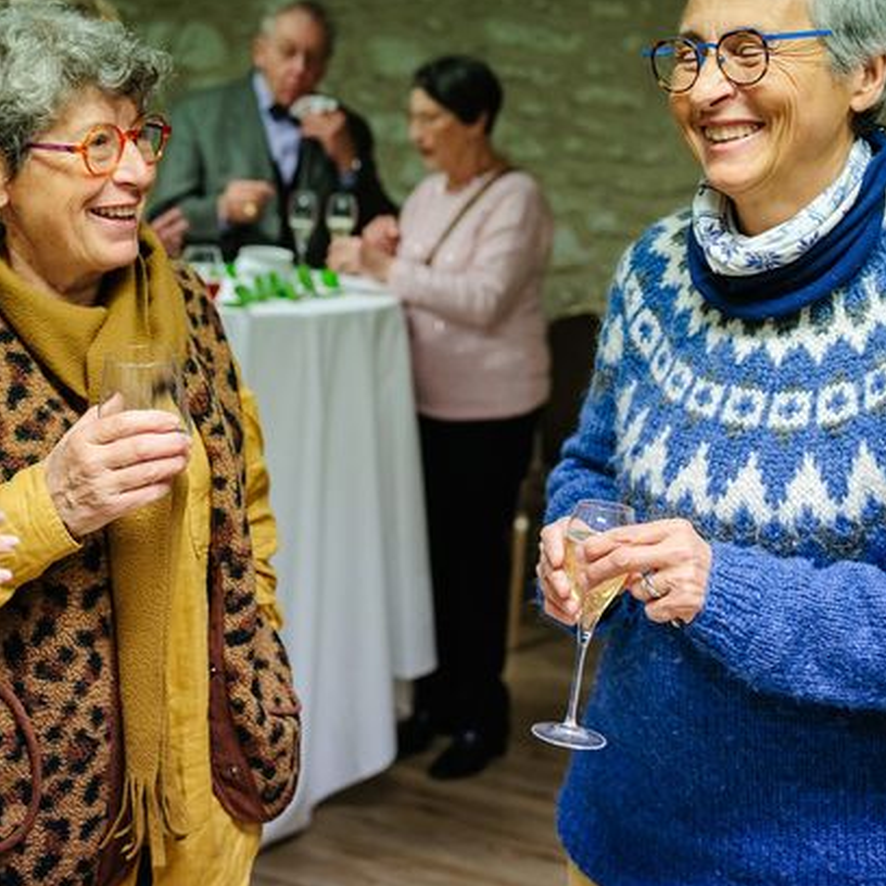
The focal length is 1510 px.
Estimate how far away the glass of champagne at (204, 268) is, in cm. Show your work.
Opposite edges: (186, 246), (220, 293)
True size ≈ 15.3 cm
Apparent size = √((220 - 186)² + (293 - 246)²) = 58 px
Depth = focal length · true size / apparent size = 1510 · 15.3 / 58 = 398.3 cm
